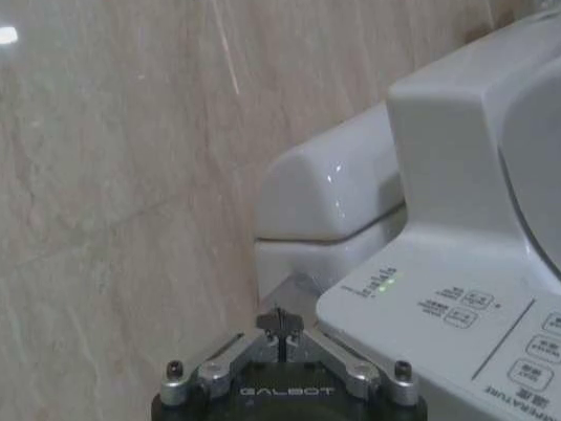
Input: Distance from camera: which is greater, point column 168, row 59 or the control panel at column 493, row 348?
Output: point column 168, row 59
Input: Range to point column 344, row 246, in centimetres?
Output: 31.7 cm
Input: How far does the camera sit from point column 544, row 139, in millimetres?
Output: 200 mm
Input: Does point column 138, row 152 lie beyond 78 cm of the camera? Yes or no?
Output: no
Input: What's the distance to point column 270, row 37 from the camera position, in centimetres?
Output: 42.8 cm
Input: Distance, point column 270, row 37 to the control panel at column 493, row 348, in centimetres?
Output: 35.8 cm
